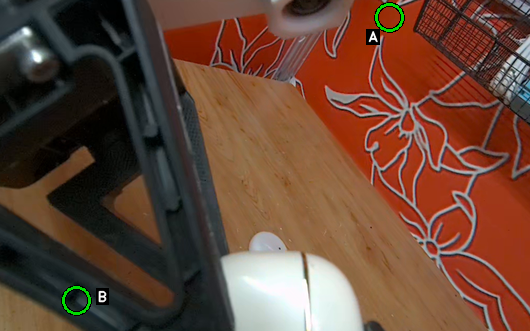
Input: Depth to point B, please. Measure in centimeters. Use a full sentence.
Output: The z-distance from the camera to point B is 7.4 cm.
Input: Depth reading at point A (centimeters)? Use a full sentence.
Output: Point A is at a depth of 72.3 cm.
